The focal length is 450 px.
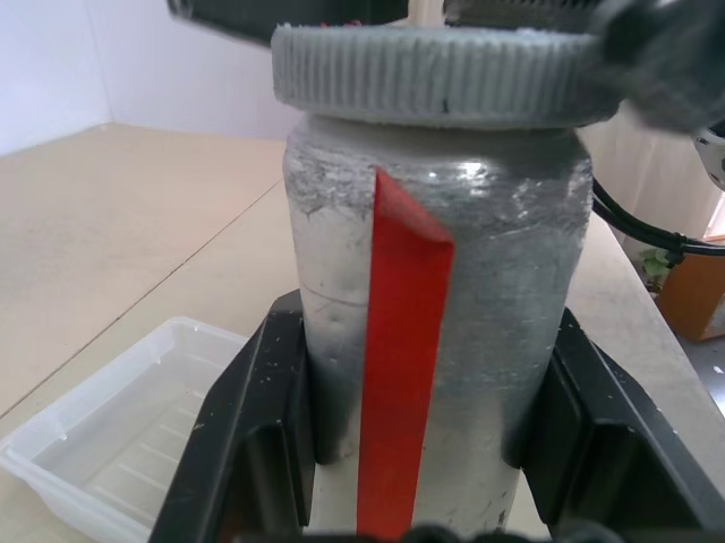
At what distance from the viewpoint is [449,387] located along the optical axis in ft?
0.201

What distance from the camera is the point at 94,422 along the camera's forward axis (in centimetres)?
22.7

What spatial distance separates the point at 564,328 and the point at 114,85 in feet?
2.957

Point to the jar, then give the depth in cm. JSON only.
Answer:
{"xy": [341, 226], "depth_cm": 5.8}

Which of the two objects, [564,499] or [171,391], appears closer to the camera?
[564,499]

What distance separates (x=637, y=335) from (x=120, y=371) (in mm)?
333

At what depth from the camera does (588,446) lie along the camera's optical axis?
0.198ft

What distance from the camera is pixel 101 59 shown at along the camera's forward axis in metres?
0.733

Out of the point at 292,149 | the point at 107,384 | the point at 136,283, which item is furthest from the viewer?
the point at 136,283

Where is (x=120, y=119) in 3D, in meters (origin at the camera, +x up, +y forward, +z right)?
(0.279, 0.786, -0.438)

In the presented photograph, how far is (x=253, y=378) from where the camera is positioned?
0.213 ft

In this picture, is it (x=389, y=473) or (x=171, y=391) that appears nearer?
(x=389, y=473)

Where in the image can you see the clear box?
[103, 454]

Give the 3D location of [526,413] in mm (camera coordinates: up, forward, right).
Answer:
(-22, 70, 25)

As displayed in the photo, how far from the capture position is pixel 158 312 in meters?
0.325

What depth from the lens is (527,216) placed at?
0.055 meters

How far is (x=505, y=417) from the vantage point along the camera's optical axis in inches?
2.64

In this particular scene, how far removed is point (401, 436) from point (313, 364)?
0.057ft

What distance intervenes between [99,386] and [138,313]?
0.346ft
